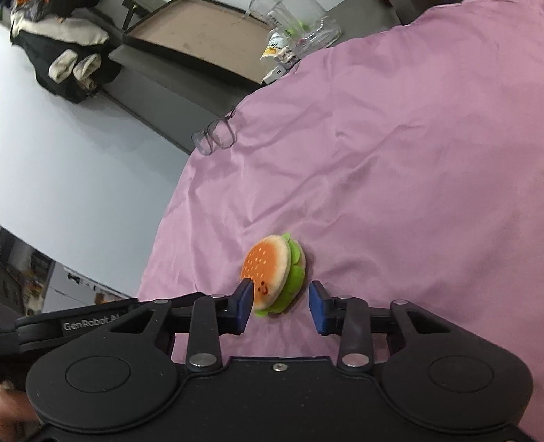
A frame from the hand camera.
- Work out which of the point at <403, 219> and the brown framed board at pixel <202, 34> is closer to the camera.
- Looking at the point at <403, 219> and the brown framed board at pixel <202, 34>, what sits nearer the lens is the point at <403, 219>.
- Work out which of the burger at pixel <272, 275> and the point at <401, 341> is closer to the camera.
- Looking at the burger at pixel <272, 275> and the point at <401, 341>, what sits nearer the lens is the point at <401, 341>.
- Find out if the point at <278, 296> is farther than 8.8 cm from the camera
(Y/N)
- Y.
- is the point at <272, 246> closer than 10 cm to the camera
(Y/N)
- N.
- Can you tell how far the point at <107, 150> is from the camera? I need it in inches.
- The depth of the point at <107, 150> is 47.2 in.
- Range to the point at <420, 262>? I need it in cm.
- In this image, the depth of the point at <420, 262> is roughly 12.0 cm.
